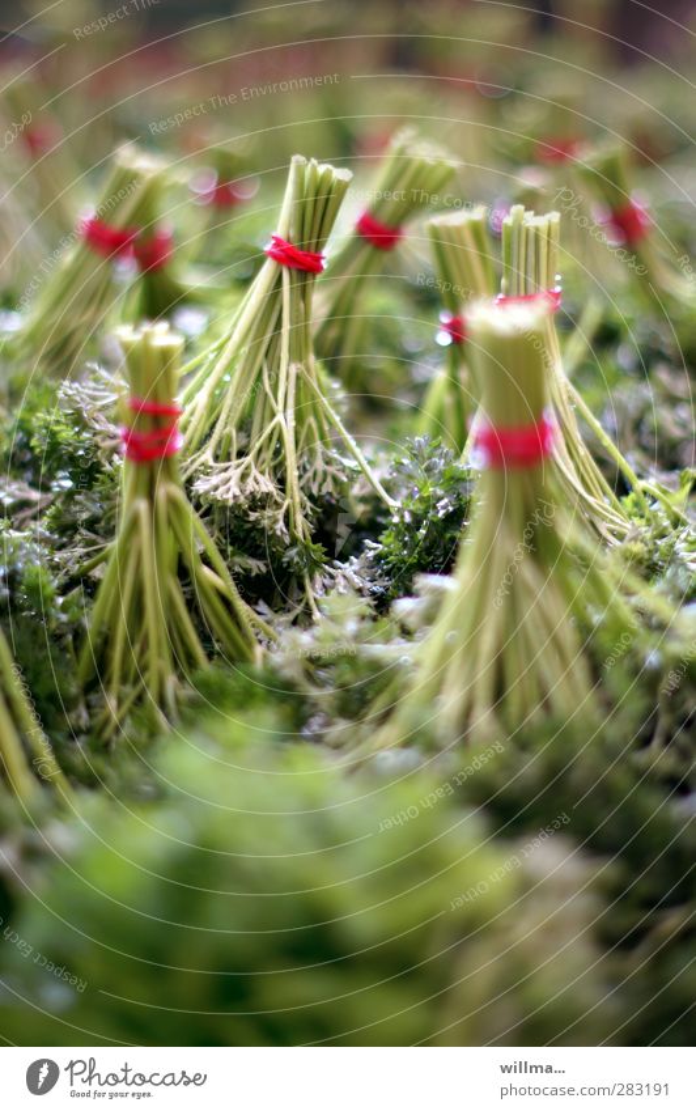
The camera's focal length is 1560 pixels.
the red elastic band seen at (514, 444) size along longest axis (cm): 1.9
the red elastic band seen at (514, 444)–the tied stem bundle seen at (512, 562) distance (cm): 2.9
the bundle of parsley seen at (276, 380) vs the tied stem bundle seen at (512, 562) closest: tied stem bundle
